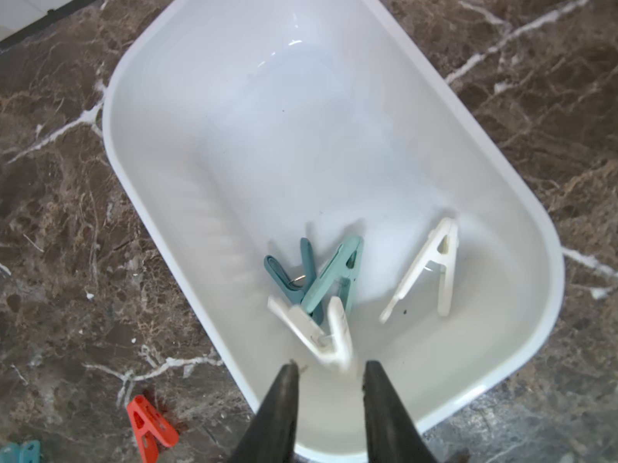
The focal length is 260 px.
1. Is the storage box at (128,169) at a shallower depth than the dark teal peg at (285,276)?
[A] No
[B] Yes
[B] Yes
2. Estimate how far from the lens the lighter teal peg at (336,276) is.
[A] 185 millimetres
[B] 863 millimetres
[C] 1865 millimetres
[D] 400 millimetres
[A] 185 millimetres
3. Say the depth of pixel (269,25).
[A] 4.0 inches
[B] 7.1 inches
[B] 7.1 inches
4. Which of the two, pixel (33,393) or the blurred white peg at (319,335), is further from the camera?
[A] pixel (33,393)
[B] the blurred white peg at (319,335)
[A] pixel (33,393)
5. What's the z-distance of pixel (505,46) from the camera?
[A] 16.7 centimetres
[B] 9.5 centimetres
[A] 16.7 centimetres
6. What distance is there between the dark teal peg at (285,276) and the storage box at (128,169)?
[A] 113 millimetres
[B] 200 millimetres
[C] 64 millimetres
[A] 113 millimetres
